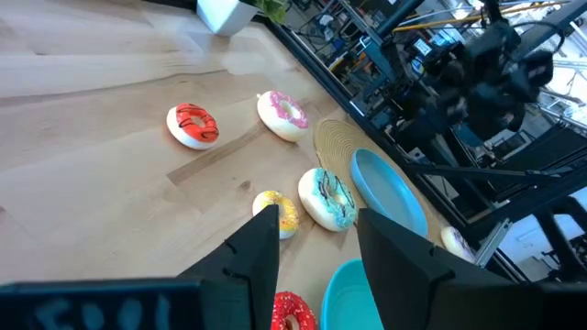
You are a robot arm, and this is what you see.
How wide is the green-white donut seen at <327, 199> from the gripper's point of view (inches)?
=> About 3 inches.
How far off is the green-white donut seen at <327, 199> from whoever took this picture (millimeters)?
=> I'd say 349 millimeters.
